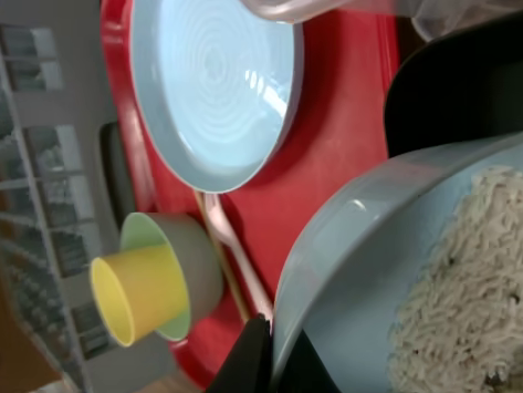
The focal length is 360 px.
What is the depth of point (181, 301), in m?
0.291
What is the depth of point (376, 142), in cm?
18.8
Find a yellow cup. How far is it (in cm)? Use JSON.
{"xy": [139, 291], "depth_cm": 26.7}
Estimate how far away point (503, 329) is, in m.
0.119
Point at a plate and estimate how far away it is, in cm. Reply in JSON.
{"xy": [216, 59], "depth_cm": 25.1}
